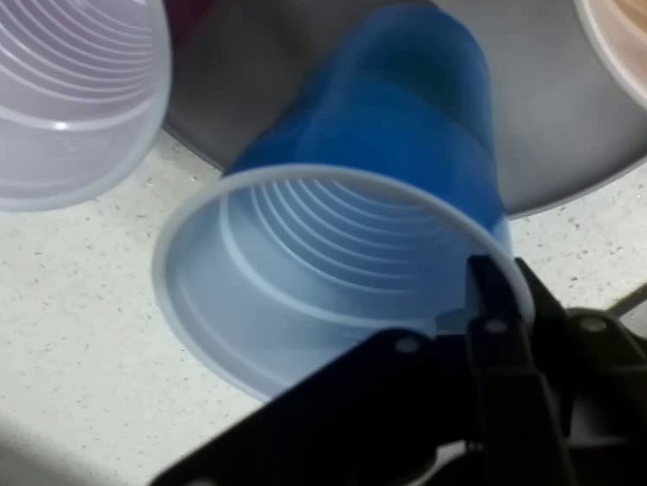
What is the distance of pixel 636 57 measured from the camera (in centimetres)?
12.1

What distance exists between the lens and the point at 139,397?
39.8 cm

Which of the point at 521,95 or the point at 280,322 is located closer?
the point at 280,322

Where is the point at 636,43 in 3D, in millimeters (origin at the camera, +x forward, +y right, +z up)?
(127, 66, 42)

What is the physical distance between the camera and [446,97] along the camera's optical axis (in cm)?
17.6

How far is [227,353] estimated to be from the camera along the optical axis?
0.179 meters

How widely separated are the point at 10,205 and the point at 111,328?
0.709ft

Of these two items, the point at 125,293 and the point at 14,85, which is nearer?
the point at 14,85

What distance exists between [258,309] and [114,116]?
0.220ft

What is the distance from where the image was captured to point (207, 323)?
0.581ft

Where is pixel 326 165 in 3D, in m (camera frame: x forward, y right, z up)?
(0.128, 0.001, 0.016)

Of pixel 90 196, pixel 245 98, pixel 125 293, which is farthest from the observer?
pixel 125 293

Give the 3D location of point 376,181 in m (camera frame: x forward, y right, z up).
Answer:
(0.127, 0.011, 0.012)

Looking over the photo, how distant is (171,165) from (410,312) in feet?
0.487

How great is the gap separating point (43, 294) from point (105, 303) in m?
0.035

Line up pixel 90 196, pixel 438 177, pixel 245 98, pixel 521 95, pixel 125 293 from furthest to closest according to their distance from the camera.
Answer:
pixel 125 293 > pixel 245 98 > pixel 521 95 > pixel 90 196 > pixel 438 177

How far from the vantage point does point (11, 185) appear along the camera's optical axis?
16.5 centimetres

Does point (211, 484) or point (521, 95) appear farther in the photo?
point (521, 95)

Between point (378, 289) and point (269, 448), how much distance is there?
4.32 inches

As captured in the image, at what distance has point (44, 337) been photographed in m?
0.381

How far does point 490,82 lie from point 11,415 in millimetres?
370

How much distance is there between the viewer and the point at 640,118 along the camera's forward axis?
0.745 feet

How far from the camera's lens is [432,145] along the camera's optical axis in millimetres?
147
